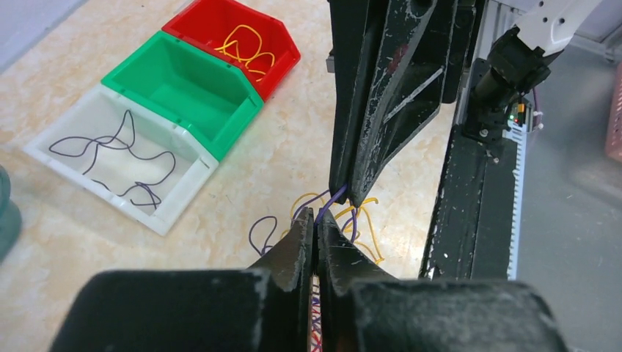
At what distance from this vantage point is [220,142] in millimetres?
440

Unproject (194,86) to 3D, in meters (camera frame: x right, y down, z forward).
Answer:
(-0.200, -0.147, 0.519)

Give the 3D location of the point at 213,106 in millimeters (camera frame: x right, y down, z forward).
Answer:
(-165, -112, 511)

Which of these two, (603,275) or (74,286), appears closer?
(74,286)

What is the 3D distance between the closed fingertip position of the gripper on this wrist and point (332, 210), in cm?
30.7

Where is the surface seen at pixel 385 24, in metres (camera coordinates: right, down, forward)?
(0.026, -0.057, 0.118)

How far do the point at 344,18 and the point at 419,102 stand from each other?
0.062 metres

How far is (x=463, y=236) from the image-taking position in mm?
468

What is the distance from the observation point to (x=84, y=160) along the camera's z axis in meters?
0.428

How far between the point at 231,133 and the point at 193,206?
116 mm

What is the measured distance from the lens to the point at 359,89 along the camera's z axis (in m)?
0.125

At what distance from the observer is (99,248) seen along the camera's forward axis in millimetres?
400

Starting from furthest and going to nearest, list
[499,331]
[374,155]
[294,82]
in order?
[294,82], [374,155], [499,331]

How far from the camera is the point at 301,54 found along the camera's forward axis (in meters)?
0.586

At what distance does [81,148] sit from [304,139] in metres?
0.309

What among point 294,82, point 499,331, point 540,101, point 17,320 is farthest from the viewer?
point 540,101

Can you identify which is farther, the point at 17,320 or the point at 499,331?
the point at 17,320

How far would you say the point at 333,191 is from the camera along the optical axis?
136 millimetres

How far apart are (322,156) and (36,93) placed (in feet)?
1.487

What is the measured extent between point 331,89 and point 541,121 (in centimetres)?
39.7

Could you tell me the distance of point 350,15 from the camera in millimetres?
123

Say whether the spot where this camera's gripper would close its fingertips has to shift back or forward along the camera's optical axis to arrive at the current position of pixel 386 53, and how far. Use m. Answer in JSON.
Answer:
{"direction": "back", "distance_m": 0.030}

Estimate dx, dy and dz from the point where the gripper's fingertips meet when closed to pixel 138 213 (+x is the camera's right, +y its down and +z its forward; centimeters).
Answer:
(-20.7, 2.4, 21.7)

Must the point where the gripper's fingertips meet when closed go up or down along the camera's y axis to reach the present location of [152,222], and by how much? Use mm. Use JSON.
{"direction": "down", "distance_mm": 37}

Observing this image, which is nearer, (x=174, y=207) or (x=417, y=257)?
(x=174, y=207)

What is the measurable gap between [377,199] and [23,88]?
57.1cm

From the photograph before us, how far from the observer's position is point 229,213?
44.2 cm
